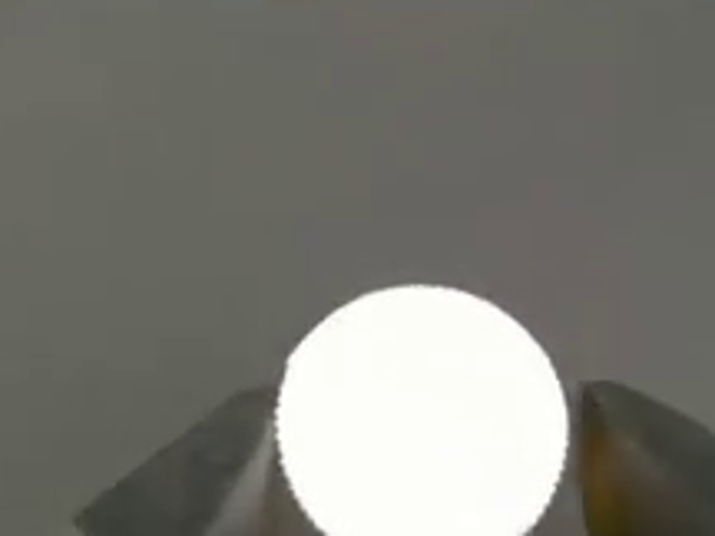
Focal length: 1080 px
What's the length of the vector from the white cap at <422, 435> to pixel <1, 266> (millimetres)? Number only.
99
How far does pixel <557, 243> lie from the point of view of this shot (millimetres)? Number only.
167
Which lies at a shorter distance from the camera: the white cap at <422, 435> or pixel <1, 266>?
white cap at <422, 435>
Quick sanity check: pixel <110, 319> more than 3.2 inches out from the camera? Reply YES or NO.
YES
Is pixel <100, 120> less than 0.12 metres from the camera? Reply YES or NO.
NO
